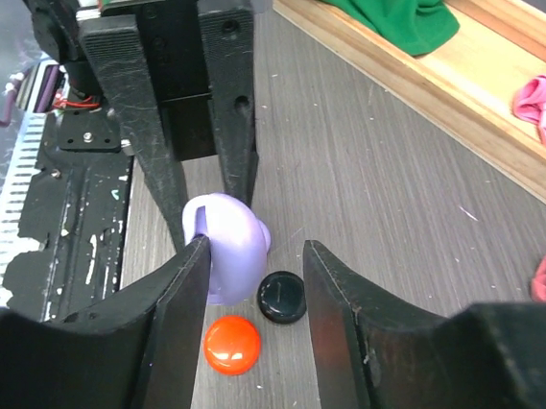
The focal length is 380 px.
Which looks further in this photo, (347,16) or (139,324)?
(347,16)

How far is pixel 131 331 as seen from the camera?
62 millimetres

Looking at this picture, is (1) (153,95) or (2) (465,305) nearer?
(1) (153,95)

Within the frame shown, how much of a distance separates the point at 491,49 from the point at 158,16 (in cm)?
56.2

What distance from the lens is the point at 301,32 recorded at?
538 mm

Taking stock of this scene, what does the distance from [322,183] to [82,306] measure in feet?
0.897

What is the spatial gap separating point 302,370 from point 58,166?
327 mm

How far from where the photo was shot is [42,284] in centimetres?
34.3

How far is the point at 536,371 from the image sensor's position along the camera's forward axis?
31 millimetres

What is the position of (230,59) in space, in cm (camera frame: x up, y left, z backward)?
(6.1, 1.8, -15.7)

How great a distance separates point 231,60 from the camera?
157 millimetres

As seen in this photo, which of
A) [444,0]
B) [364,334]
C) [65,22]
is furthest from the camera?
[444,0]

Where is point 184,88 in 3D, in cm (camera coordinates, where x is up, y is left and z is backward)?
(5.7, 4.4, -18.4)

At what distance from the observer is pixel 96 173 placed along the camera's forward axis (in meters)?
0.402

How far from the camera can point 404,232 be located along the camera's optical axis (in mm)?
408

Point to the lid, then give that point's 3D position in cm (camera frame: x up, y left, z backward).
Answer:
(228, 246), at (-1.6, 1.7, -14.5)

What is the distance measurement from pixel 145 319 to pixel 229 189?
0.362ft

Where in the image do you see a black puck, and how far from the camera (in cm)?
(281, 297), 34.2 cm

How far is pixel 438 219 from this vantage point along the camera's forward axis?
1.376ft
